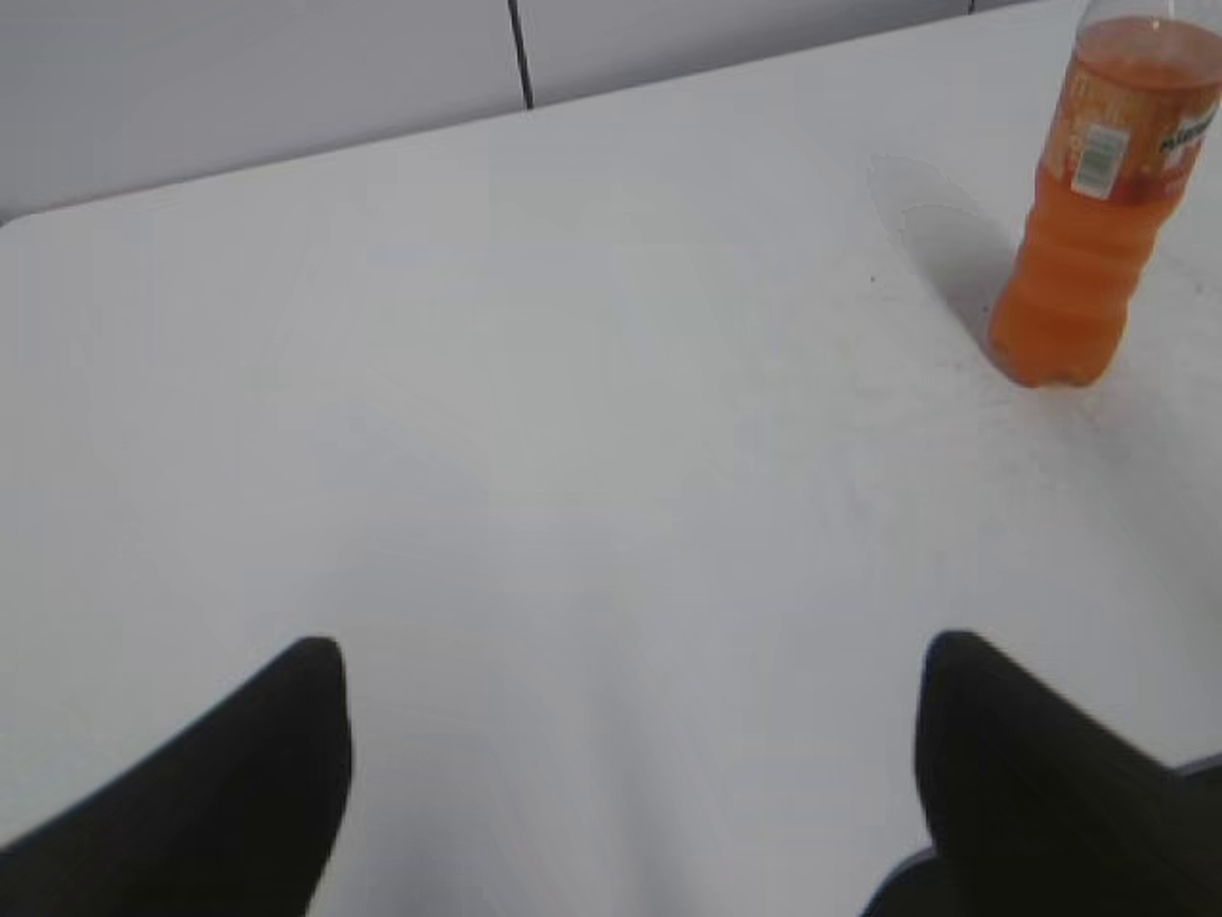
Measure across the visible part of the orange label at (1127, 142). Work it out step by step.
Real size ≈ 4.6 cm
Opposite edges: (1116, 200), (1138, 88)
Size in pixels = √((1138 - 1116)² + (200 - 88)²) = 114 px
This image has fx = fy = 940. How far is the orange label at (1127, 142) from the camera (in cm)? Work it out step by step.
Depth = focal length × real size / size in pixels = 940 × 4.6 / 114 = 37.9 cm
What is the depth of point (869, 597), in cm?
39.9
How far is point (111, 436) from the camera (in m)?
0.51
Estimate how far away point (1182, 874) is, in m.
0.07
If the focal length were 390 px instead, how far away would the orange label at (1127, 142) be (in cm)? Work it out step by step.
Depth = focal length × real size / size in pixels = 390 × 4.6 / 114 = 15.7 cm
